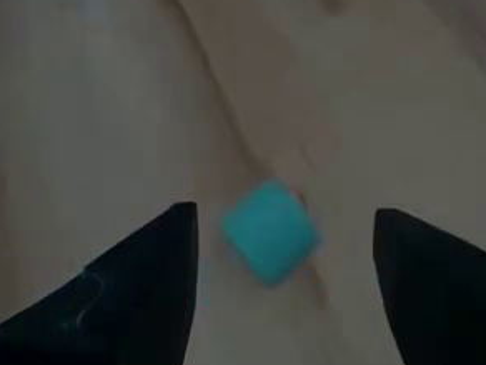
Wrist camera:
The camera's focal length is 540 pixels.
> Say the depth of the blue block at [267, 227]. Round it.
About 22 centimetres.
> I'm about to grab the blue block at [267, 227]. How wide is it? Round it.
About 3 centimetres.
